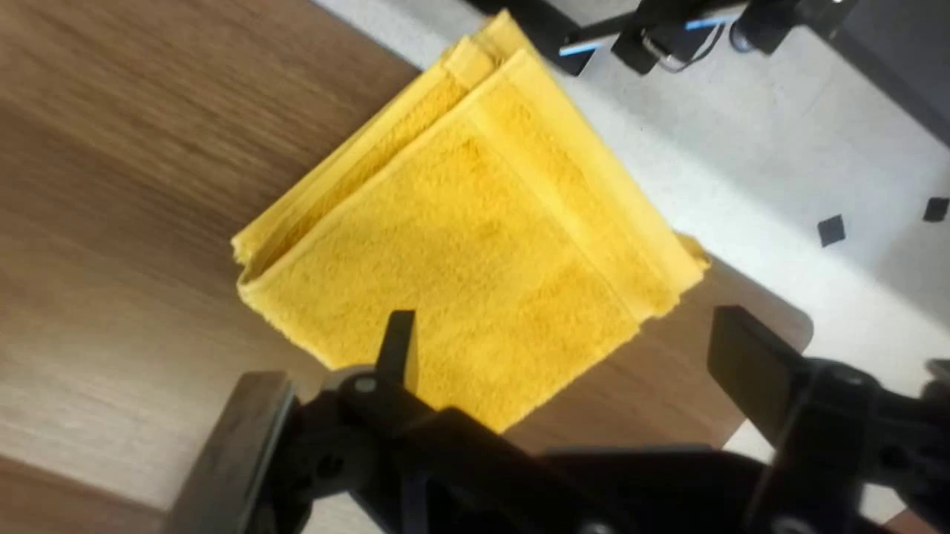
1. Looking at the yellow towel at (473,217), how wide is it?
Roughly 16.8 cm.
